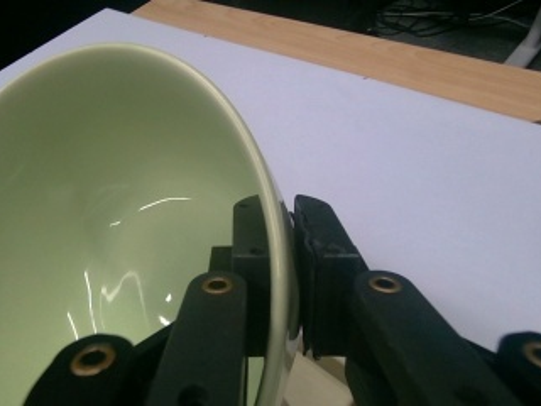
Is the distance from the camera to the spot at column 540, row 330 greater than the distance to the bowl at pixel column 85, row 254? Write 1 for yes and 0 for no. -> 1
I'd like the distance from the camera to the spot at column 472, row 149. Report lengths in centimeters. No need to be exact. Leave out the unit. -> 27
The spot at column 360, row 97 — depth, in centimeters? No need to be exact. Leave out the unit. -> 32
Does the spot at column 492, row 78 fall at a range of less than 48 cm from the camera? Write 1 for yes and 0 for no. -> 1
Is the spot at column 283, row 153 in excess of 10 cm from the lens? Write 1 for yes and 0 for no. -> 1
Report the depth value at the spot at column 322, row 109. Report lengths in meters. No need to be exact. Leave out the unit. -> 0.31
